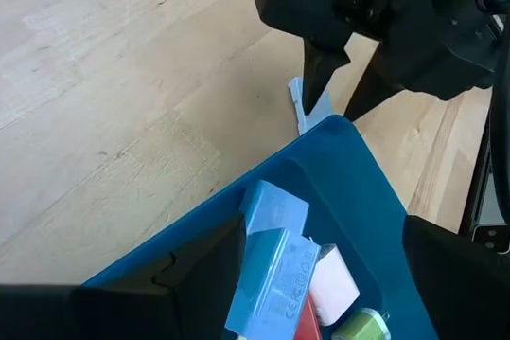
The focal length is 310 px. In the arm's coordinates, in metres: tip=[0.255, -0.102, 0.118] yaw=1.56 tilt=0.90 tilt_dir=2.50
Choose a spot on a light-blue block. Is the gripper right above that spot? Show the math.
Light-blue block: at (272, 256)
Where the gripper would land: (199, 253)
Gap right in the image ≈ 0.012 m
Gap up in the image ≈ -0.006 m
Image right, in the arm's axes = (cos(yaw), sin(yaw)) = (cos(1.56), sin(1.56)) = (0.011, 1.000)
Image up, in the arm's axes = (-sin(yaw), cos(yaw)) = (-1.000, 0.011)
Move = gap right × image right + gap up × image up = 0.012 × (0.011, 1.000) + (-0.006) × (-1.000, 0.011) = (0.006, 0.012) m
Target = tip + move = (0.255, -0.102) + (0.006, 0.012) = (0.261, -0.090) m
Distance to move = √(0.006² + 0.012²) = 0.013 m
Lined up (within 0.02 m)? 0.013 < 0.02, so yes
